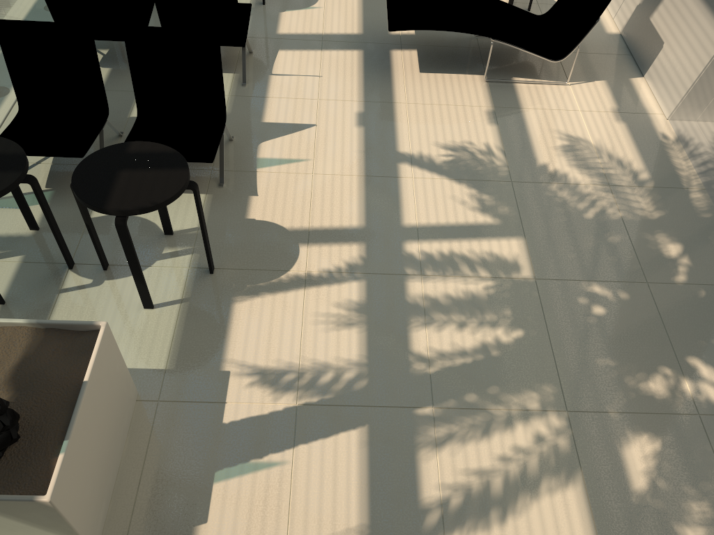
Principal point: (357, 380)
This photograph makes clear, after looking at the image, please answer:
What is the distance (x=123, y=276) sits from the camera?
420 cm

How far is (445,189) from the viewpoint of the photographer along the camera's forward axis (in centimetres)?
493

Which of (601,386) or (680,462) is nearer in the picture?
(680,462)

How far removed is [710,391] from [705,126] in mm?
3209

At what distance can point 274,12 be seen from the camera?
261 inches

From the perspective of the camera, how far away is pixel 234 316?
4030 mm

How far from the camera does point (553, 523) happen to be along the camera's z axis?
3269 millimetres

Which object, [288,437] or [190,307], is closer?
[288,437]

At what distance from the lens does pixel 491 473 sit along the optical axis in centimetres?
343

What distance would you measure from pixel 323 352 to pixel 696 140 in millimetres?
4188

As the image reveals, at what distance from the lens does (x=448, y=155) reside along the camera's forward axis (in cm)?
521

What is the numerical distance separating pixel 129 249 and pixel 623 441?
3144 millimetres

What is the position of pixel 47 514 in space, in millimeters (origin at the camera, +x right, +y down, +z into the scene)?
(-1344, 583, 2642)

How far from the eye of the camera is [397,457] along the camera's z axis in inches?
136

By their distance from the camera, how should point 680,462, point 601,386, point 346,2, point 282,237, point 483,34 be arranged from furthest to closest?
point 346,2 > point 483,34 > point 282,237 > point 601,386 > point 680,462

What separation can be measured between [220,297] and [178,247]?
1.98 feet

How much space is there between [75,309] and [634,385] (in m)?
3.65

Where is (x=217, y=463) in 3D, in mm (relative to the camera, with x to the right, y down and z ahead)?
(-775, 463, 3388)

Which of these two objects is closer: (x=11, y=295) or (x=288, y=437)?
(x=288, y=437)

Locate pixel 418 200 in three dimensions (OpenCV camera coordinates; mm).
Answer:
(485, -1428, 4829)

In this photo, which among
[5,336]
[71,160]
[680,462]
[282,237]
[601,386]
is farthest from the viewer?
[71,160]

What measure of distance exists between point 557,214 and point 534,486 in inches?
96.5

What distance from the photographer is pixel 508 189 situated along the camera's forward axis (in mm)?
4967
